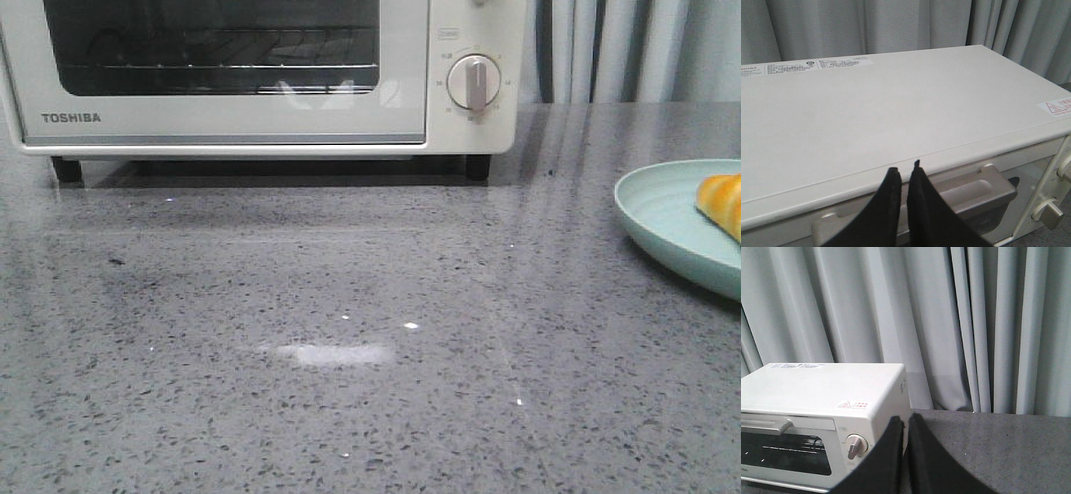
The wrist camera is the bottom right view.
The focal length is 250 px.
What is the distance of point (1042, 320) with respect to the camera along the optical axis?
24.32 inches

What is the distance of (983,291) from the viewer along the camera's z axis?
603 millimetres

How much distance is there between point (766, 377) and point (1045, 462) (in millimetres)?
608

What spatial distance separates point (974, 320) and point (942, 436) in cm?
29.7

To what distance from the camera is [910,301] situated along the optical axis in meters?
0.671

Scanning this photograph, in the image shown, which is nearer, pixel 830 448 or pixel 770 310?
pixel 830 448

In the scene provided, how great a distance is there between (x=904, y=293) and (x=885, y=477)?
0.622 m

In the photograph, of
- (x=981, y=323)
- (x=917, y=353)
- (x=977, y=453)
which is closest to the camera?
(x=977, y=453)

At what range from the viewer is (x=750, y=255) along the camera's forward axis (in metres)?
0.700

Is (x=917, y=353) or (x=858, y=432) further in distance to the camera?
(x=917, y=353)

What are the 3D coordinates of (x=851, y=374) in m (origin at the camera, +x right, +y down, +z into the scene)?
(-0.119, 0.021, 0.525)

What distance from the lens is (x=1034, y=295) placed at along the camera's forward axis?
0.566 m

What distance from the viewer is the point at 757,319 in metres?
0.767

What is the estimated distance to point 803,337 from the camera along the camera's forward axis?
2.438ft

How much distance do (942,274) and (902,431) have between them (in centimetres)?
58.4

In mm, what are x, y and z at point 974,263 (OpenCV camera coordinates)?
(151, -232, 581)

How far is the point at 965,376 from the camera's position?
0.711 meters

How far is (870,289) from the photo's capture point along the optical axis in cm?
67.3

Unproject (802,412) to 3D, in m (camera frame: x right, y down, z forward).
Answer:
(-0.170, 0.077, 0.409)

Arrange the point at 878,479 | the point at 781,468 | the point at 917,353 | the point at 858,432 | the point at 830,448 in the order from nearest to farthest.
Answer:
the point at 878,479 < the point at 858,432 < the point at 830,448 < the point at 781,468 < the point at 917,353

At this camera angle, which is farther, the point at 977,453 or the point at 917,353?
the point at 917,353

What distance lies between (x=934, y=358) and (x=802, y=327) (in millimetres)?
387

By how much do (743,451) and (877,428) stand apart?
0.972ft
